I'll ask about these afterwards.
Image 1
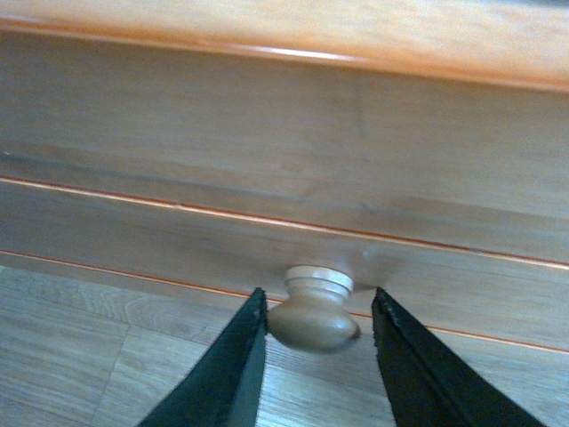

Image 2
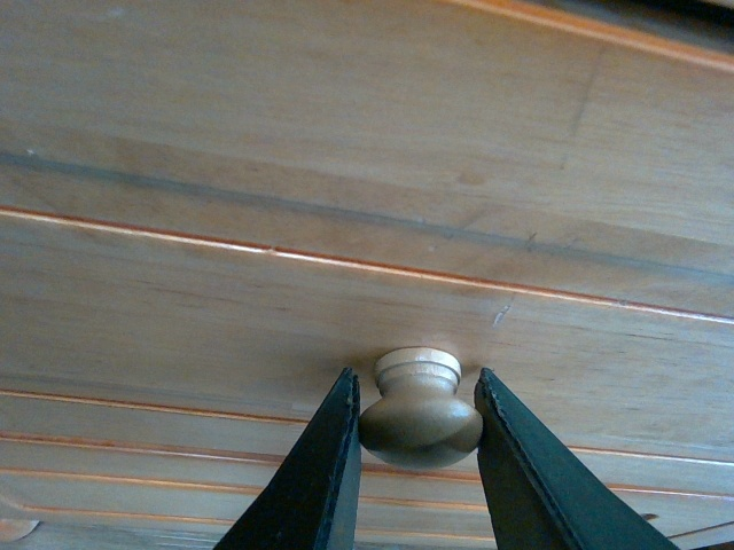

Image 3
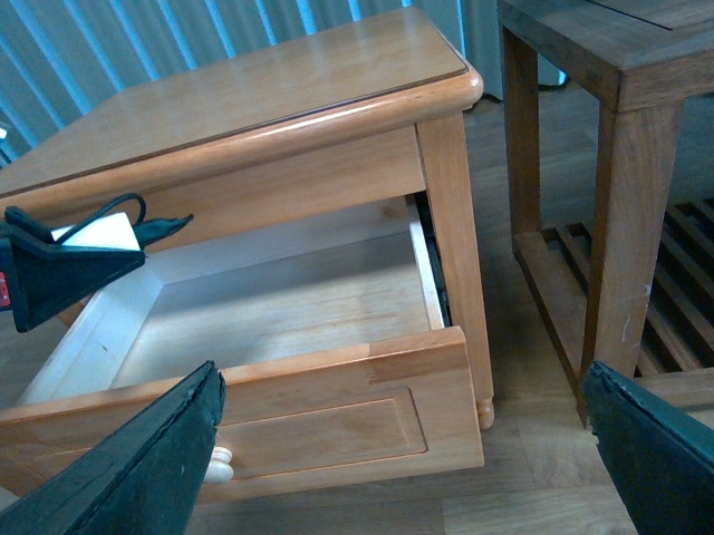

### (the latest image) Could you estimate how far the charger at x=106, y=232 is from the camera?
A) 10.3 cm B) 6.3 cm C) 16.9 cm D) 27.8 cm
D

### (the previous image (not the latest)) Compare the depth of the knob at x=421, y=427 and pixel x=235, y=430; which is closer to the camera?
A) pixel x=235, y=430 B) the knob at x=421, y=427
B

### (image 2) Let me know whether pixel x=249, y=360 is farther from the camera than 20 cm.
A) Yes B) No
B

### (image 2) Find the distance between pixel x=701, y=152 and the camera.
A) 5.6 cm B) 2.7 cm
A

